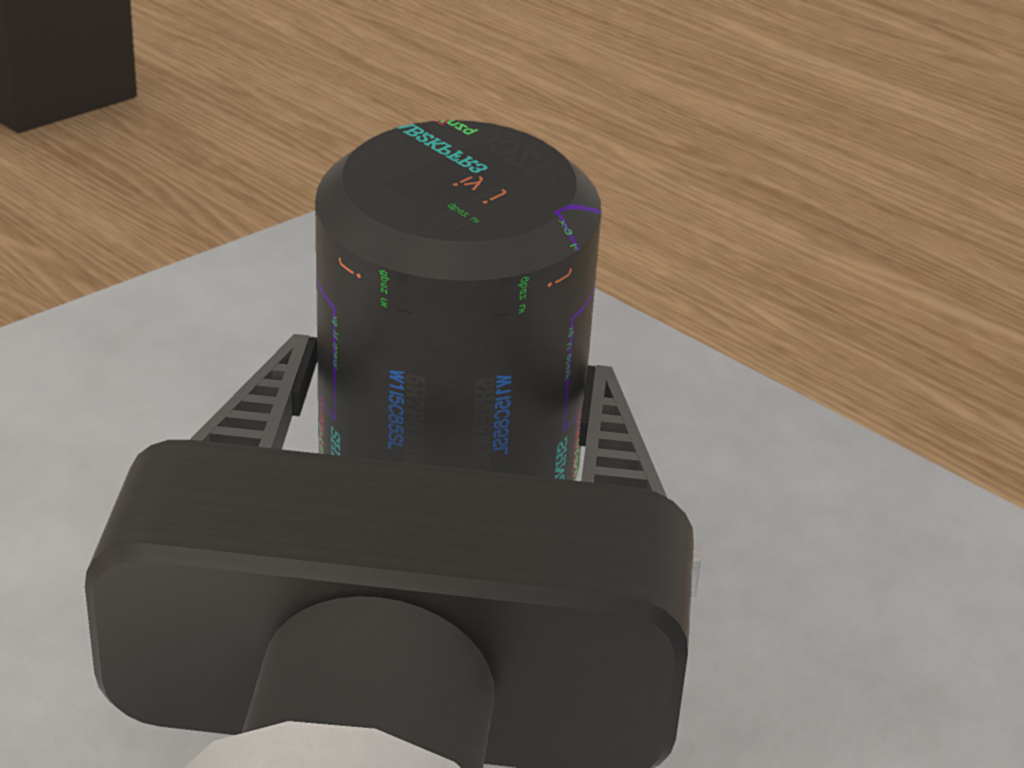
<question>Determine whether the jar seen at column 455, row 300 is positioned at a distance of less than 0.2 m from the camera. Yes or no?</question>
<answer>No</answer>
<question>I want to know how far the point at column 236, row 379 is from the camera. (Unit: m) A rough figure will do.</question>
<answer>About 0.68 m</answer>
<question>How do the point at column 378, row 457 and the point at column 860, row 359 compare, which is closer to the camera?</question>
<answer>The point at column 378, row 457</answer>
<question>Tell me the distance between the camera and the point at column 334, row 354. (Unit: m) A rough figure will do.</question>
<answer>About 0.45 m</answer>
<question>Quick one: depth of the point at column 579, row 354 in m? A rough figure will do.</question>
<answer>About 0.46 m</answer>
